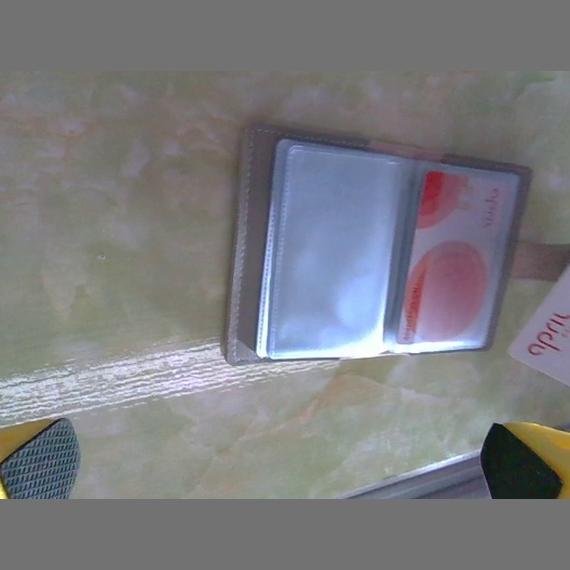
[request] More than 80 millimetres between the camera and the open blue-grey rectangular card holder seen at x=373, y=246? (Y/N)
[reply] Y
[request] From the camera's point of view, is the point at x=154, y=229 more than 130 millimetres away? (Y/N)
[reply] Y
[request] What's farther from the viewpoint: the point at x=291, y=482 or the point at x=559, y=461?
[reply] I think the point at x=291, y=482.
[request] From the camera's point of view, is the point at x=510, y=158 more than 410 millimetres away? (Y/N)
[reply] N
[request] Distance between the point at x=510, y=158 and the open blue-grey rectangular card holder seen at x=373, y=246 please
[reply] Approximately 97 millimetres.
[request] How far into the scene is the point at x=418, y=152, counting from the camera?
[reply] 204 millimetres from the camera.
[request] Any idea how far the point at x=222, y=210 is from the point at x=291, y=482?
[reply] The distance is about 145 millimetres.
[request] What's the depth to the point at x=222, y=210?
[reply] 177 millimetres from the camera.
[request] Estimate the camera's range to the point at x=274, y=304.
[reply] Estimated at 186 millimetres.
